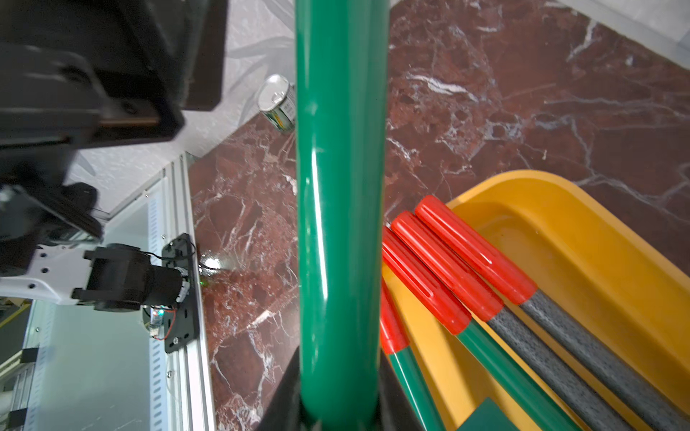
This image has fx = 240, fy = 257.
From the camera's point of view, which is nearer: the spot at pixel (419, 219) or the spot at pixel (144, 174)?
Comparing how far the spot at pixel (419, 219) and the spot at pixel (144, 174) are from the camera, the nearer is the spot at pixel (419, 219).

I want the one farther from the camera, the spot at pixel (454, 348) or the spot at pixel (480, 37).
Of the two, the spot at pixel (454, 348) and the spot at pixel (480, 37), the farther is the spot at pixel (480, 37).

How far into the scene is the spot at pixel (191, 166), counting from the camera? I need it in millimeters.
The estimated depth of the spot at pixel (191, 166) from the camera is 574 millimetres.

